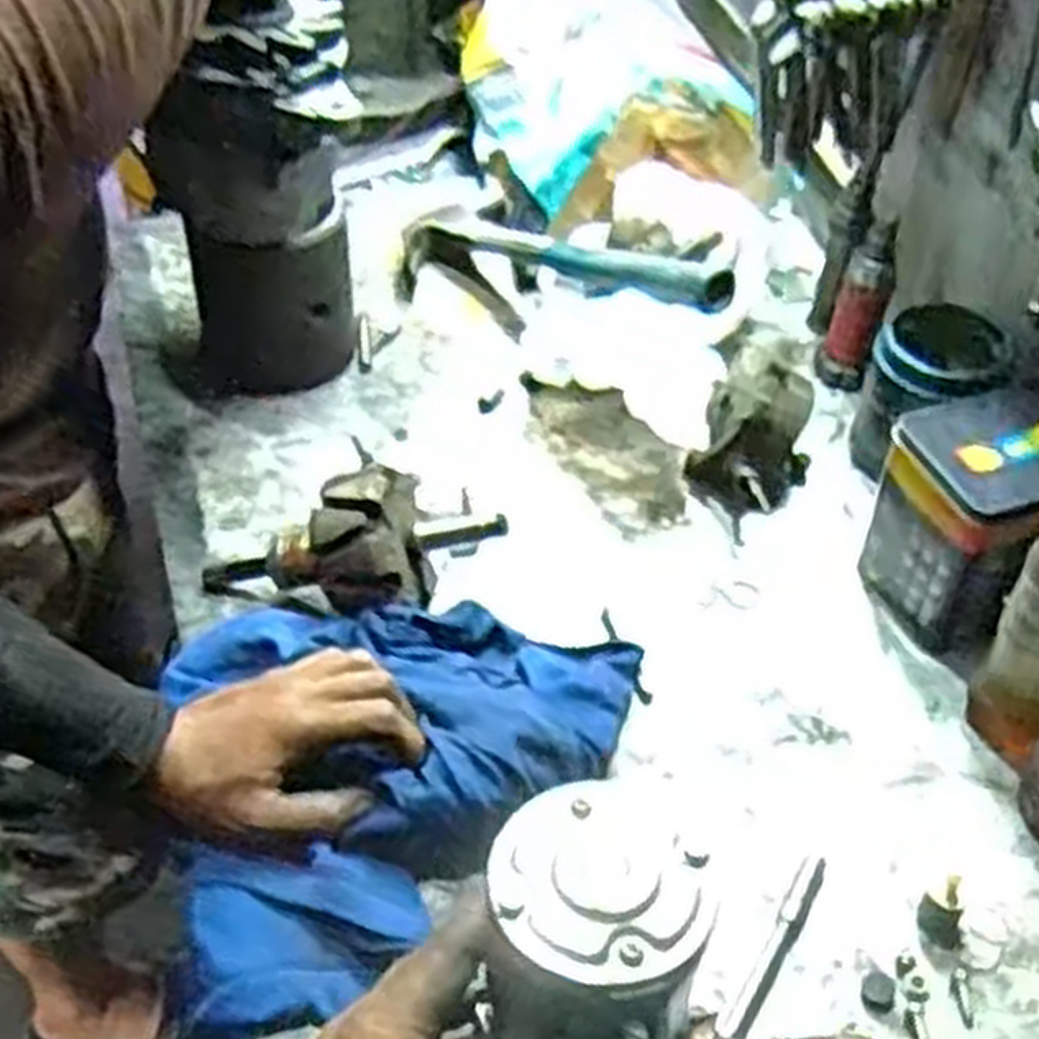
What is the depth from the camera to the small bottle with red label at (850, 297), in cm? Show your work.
Edge pixels: (883, 223), (834, 388)
Physical size across the line of sight ≈ 12.7 cm
Apparent size = sqrt((883 - 834)^2 + (388 - 223)^2) = 172 px
Focal length ≈ 1320 px
Distance = focal length * physical size / apparent size = 1320 * 12.7 / 172 = 97.5 cm
